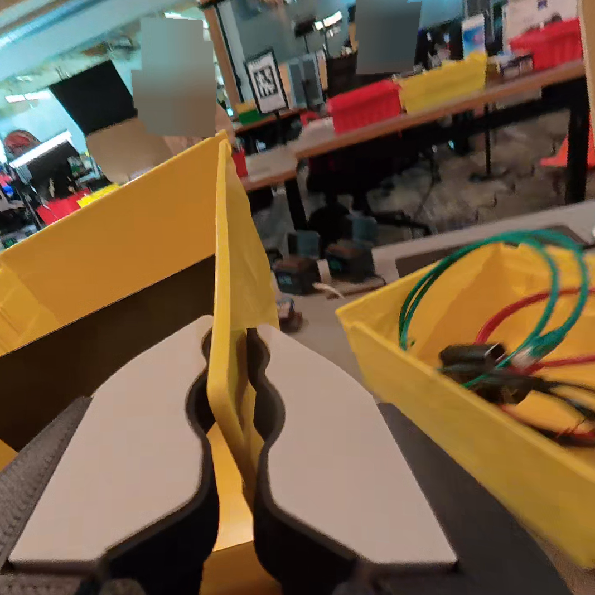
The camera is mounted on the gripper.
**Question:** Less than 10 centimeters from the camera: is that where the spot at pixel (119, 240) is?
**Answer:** Nope.

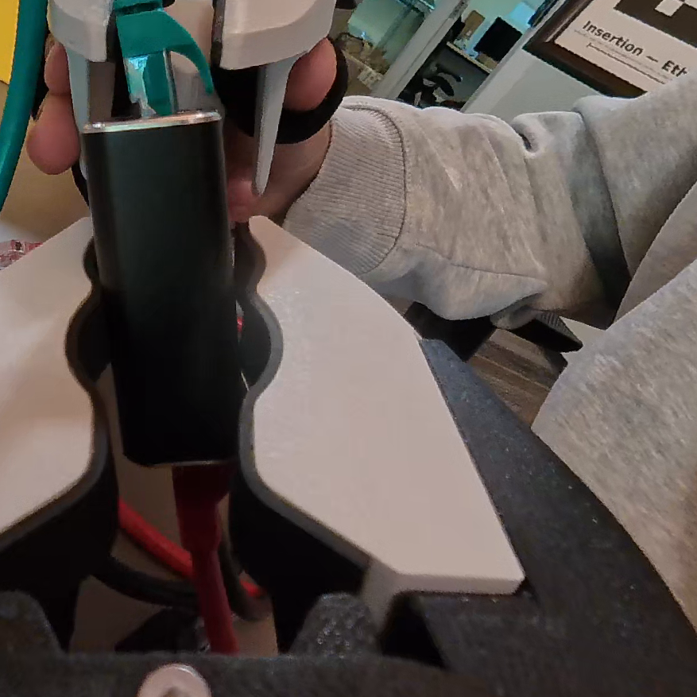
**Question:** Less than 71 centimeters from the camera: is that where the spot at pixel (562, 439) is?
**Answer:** Yep.

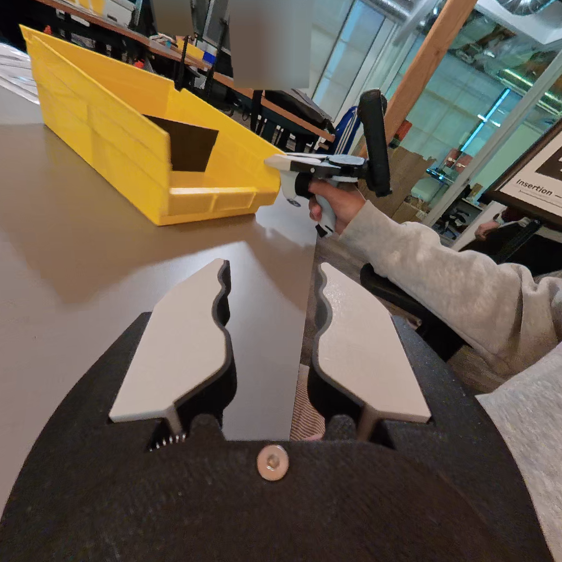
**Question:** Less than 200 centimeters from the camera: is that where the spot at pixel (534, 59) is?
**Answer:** Nope.

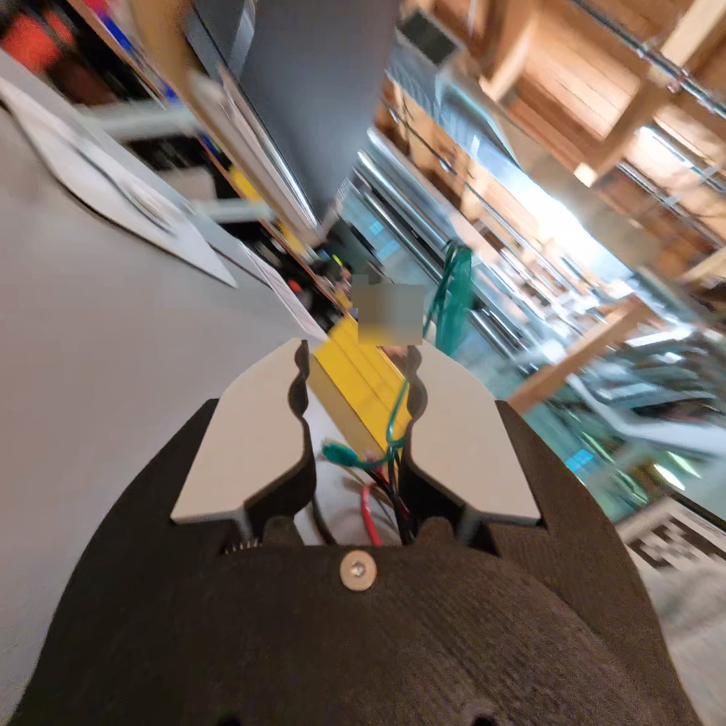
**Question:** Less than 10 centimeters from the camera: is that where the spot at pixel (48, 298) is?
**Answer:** Nope.

